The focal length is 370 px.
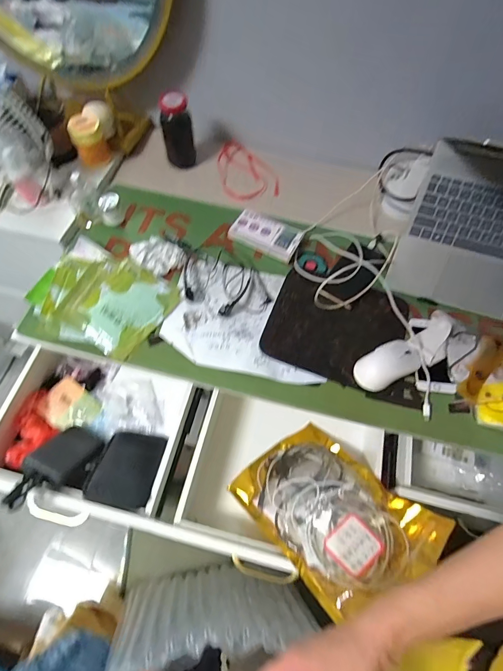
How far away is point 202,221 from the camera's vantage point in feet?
2.610

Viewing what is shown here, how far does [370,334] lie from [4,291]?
97.0 centimetres

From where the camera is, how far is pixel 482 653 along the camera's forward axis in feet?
1.012

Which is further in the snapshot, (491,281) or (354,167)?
(354,167)

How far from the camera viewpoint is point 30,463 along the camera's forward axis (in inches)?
21.22

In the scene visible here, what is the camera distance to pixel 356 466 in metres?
0.601

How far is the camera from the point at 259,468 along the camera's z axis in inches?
24.52

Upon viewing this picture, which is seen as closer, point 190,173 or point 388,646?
point 388,646

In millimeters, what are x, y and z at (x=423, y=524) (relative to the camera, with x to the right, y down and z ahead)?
(237, 260, 503)

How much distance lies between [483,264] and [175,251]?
557 mm

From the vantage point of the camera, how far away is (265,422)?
696 mm

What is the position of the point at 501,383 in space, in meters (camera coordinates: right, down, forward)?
(0.396, 0.077, 0.579)

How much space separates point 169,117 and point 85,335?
49.9 centimetres

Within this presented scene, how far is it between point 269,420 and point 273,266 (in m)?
0.302

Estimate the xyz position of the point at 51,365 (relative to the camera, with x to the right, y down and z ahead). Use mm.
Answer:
(-363, 53, 661)

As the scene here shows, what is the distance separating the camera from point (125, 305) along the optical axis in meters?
0.639

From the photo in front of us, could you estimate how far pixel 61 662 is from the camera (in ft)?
1.406

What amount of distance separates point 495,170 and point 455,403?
372 mm

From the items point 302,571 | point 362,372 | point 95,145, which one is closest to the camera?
point 302,571

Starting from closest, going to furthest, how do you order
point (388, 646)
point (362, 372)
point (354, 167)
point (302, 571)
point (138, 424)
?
point (388, 646), point (302, 571), point (362, 372), point (138, 424), point (354, 167)

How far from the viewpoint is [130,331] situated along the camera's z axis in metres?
0.629

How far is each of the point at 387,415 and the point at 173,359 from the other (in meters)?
0.359

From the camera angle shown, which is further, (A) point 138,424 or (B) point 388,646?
(A) point 138,424
